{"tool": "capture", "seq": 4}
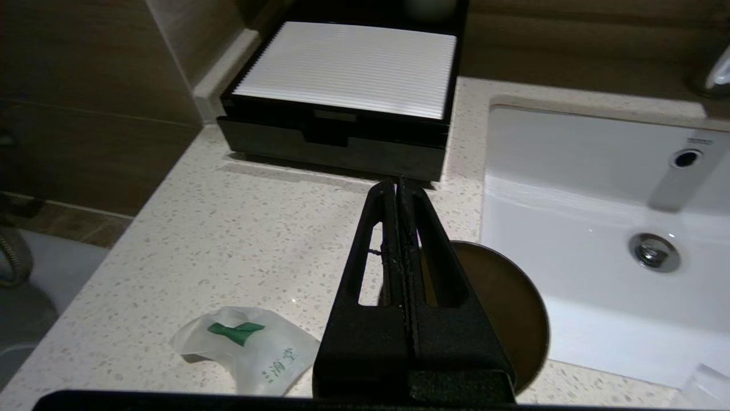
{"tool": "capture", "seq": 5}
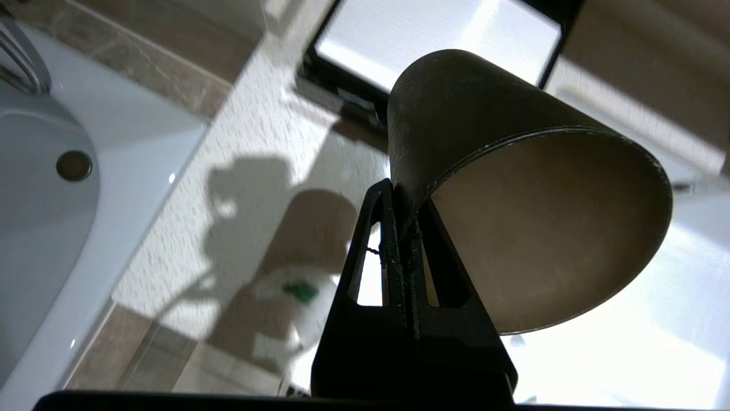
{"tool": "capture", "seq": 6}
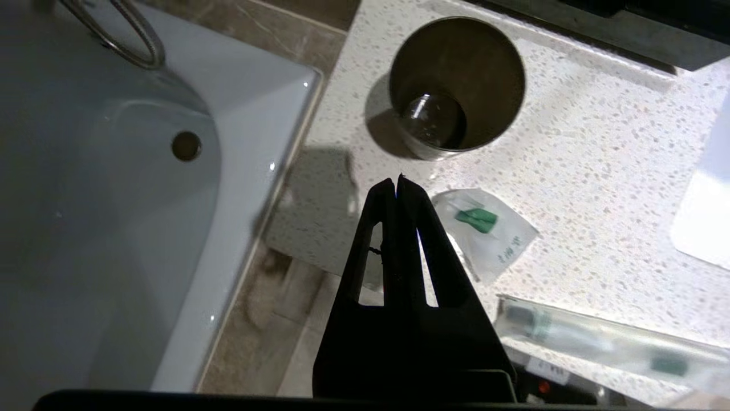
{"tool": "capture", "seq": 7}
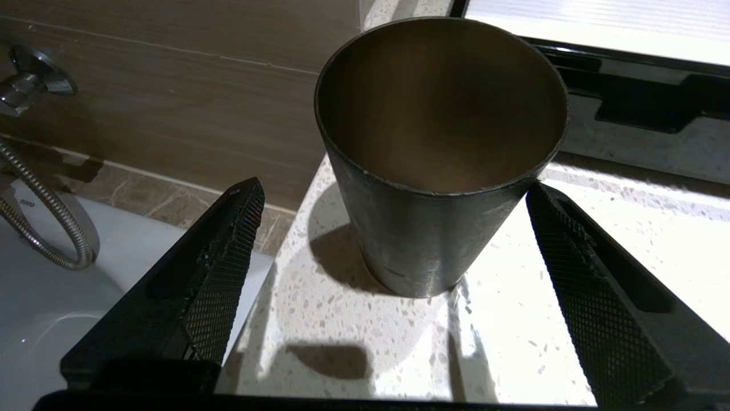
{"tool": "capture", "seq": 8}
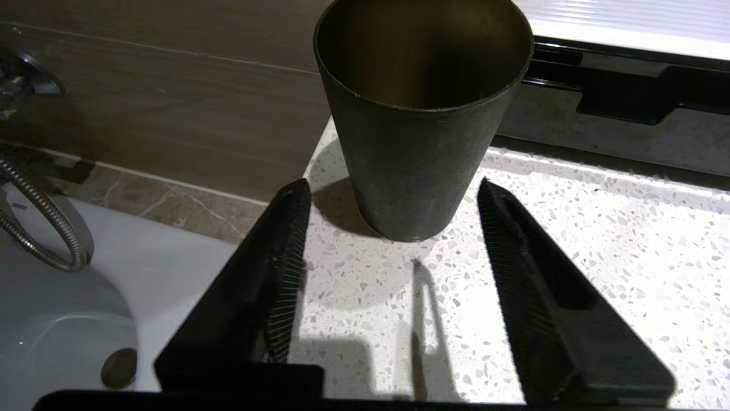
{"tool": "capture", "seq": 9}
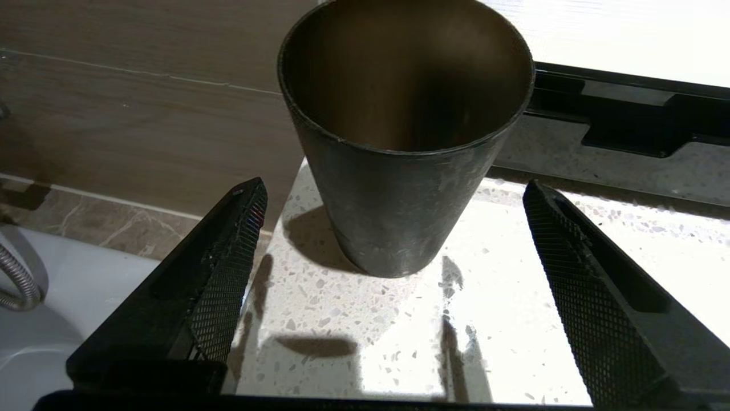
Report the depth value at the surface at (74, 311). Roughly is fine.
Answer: about 437 millimeters
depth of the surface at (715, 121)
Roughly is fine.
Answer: about 170 millimeters
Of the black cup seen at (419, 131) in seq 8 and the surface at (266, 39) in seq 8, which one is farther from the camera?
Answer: the surface at (266, 39) in seq 8
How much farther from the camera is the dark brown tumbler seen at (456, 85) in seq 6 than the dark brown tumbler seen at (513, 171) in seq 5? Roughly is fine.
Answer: 120 millimeters
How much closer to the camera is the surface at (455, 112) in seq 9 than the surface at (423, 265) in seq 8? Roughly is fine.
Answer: 50 millimeters
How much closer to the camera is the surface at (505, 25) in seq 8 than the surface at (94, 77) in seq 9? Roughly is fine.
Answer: 172 millimeters
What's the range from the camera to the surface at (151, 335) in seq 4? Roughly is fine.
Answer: about 279 millimeters
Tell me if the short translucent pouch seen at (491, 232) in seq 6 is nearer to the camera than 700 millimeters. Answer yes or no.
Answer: yes
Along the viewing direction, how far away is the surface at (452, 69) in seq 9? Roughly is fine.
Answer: about 146 millimeters
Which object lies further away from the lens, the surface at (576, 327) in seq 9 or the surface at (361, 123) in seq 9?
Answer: the surface at (361, 123) in seq 9
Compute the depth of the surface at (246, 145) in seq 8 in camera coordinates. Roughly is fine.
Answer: about 432 millimeters
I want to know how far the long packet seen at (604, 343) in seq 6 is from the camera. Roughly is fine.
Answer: about 302 millimeters
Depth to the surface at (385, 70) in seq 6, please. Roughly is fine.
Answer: about 323 millimeters
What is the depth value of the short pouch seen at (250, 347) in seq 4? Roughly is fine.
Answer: about 246 millimeters
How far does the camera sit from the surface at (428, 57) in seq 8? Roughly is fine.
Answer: about 162 millimeters
